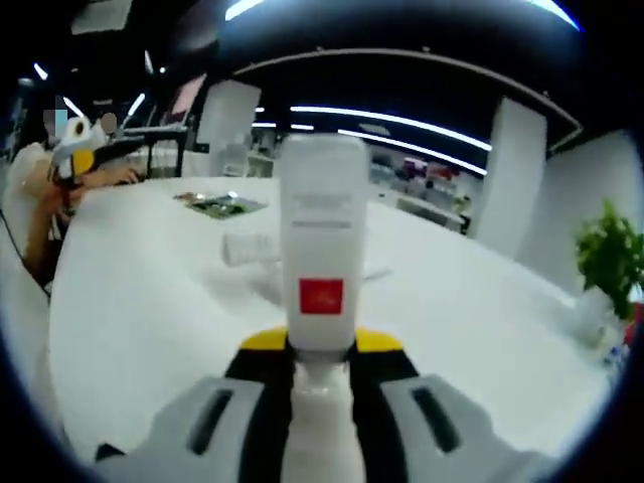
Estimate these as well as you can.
Input: what's the real distance the spot at column 339, row 338 to the spot at column 471, row 259
In inches, please. A rough figure will do.
Output: 24
Input: What is the distance between the spot at column 440, row 385 and the spot at column 474, row 181, measured point to point (inches)? A rough figure will do.
Output: 231
Input: Need the closer of the spot at column 309, row 310 and the spot at column 386, row 104 to the camera.
Output: spot at column 309, row 310
